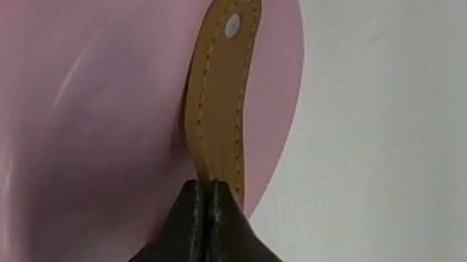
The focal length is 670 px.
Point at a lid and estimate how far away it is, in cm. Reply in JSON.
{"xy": [53, 163], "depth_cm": 15.1}
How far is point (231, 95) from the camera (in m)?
0.162
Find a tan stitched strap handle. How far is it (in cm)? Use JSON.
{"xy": [221, 52], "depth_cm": 15.9}
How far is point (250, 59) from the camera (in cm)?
16.5
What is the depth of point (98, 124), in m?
0.154
